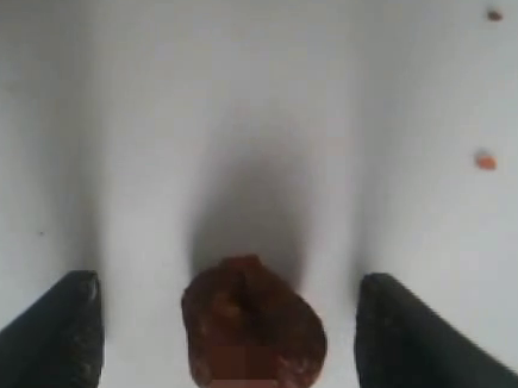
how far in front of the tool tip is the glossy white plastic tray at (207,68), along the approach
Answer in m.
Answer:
0.027 metres
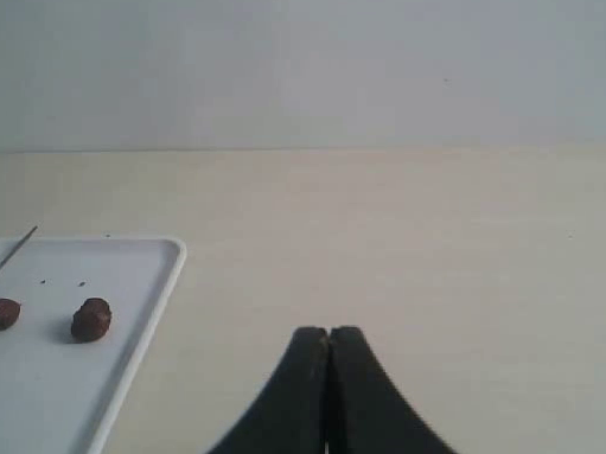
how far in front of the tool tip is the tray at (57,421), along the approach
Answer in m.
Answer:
0.188 metres
